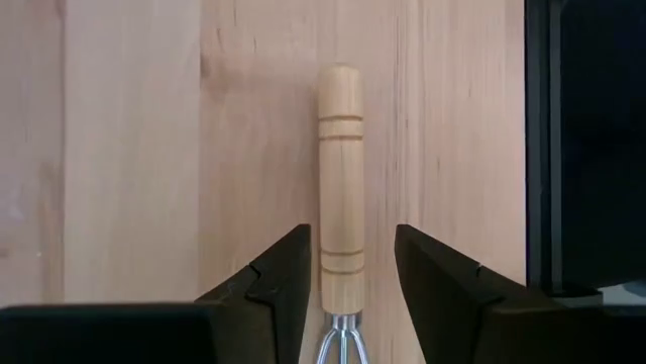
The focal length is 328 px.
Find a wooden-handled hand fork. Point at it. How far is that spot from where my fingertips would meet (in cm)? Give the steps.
Where the fingertips would meet: at (355, 242), depth ~ 11.0 cm
Wooden-handled hand fork: at (340, 152), depth ~ 12.6 cm
Ahead = object depth - fingertip depth = 12.6 - 11.0 = 1.6 cm
Right of the fingertips ~ -0.4 cm
Down from the fingertips ~ -3.2 cm
Distance = sqrt(ahead**2 + right**2 + down**2) = sqrt(1.6**2 + (-0.4)**2 + (-3.2)**2) = 3.6 cm
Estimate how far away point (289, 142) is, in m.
0.136
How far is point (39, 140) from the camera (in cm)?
11.5
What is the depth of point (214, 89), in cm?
12.9
